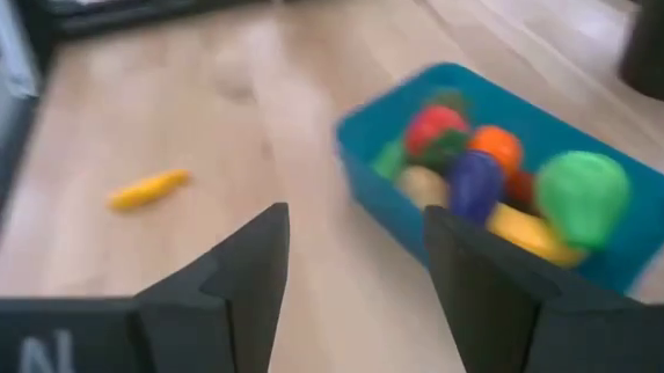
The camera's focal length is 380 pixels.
What's the along-axis gap between the gripper tips and the smooth teal plastic tupperware seen at x=657, y=212?
=> 103 mm
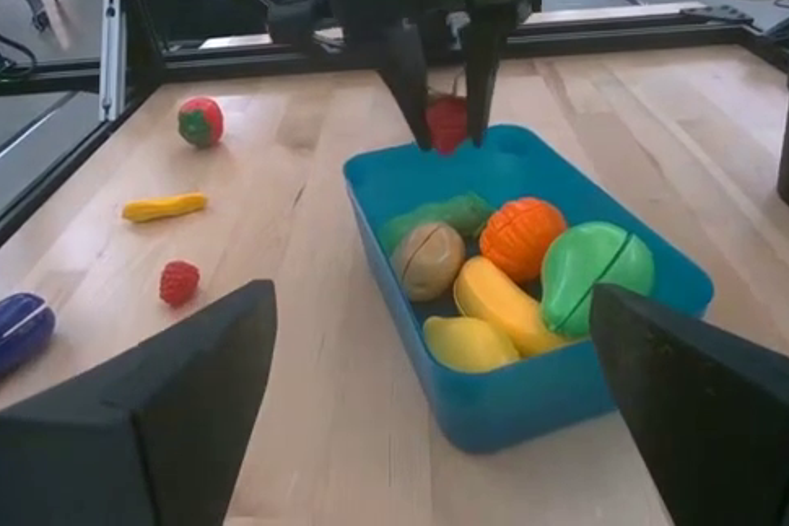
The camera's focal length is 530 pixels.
What's the along-axis gap between the gripper tips and the shallow rectangular teal-blue plastic tupperware seen at x=500, y=406?
=> 84 mm
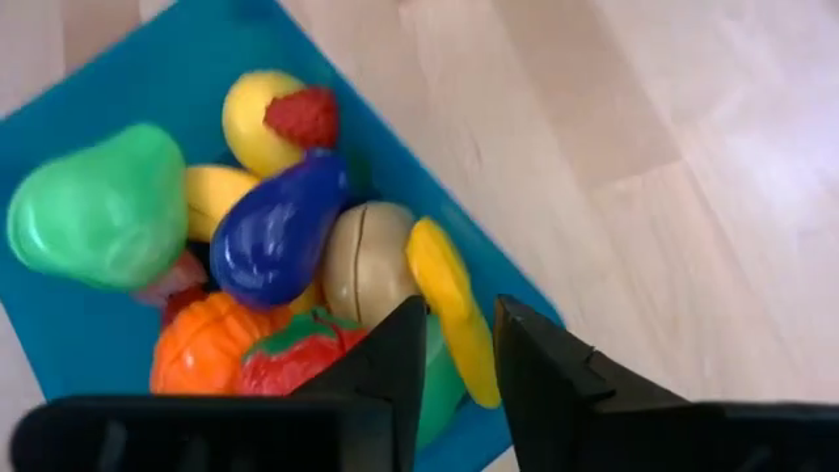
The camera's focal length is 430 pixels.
What's the along-axis gap between the gripper tips and the orange pumpkin seen at x=216, y=328?
=> 18 mm
